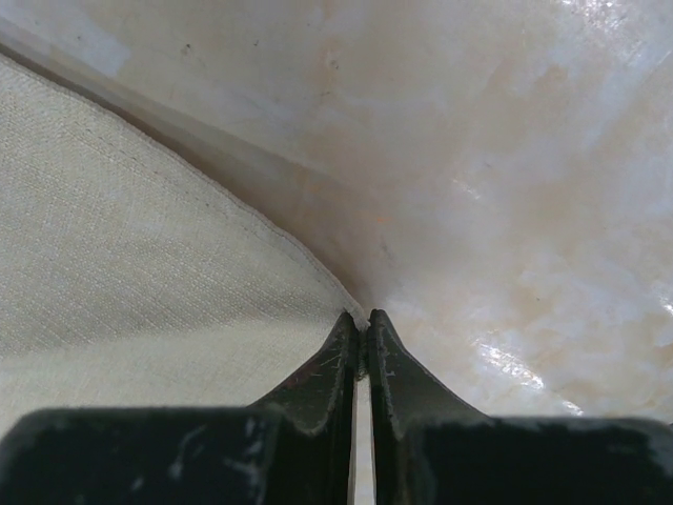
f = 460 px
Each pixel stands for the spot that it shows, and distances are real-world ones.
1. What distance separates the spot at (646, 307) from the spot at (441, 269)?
approximately 7.3 centimetres
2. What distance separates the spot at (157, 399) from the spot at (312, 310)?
approximately 8.1 centimetres
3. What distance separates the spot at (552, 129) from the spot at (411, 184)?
approximately 4.1 centimetres
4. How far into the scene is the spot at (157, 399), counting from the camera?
approximately 18.8 centimetres
